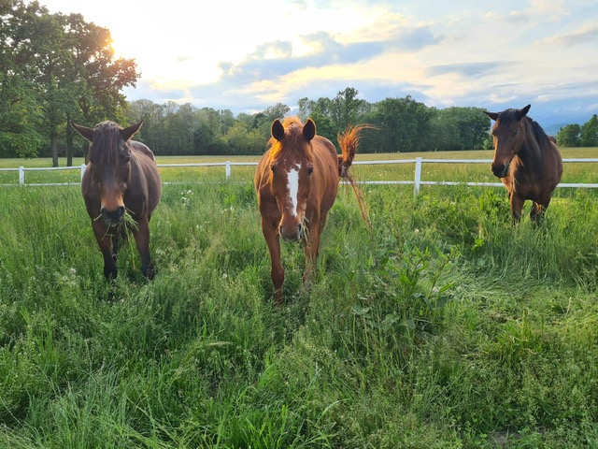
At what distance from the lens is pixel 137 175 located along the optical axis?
4543 mm

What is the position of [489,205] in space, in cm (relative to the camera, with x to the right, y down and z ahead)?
(350, -35, 623)

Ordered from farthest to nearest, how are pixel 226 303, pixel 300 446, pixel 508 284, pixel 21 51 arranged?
1. pixel 21 51
2. pixel 508 284
3. pixel 226 303
4. pixel 300 446

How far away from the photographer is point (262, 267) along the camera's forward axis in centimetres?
431

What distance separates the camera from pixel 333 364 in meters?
2.50

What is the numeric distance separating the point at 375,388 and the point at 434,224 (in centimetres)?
414

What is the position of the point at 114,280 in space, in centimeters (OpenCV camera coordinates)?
(-211, 64, 387)

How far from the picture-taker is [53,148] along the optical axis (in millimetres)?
30766

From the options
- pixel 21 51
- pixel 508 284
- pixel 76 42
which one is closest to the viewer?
pixel 508 284

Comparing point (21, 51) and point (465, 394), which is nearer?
point (465, 394)

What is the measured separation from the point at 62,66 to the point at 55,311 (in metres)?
32.5

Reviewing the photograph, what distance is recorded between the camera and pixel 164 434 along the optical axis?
2.08 m

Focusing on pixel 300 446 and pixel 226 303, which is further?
pixel 226 303

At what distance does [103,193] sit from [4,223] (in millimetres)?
3199

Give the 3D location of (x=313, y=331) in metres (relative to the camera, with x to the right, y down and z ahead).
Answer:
(0.13, 0.95, 3.01)

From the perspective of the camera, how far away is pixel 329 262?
4777mm

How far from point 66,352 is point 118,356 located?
433 mm

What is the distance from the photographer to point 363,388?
2244mm

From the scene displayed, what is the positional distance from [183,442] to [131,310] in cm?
158

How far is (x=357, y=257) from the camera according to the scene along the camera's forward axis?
4.11 meters

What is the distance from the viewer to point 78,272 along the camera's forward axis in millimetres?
4164

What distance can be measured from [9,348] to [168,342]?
1268 millimetres

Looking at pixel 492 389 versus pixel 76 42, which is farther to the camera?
pixel 76 42
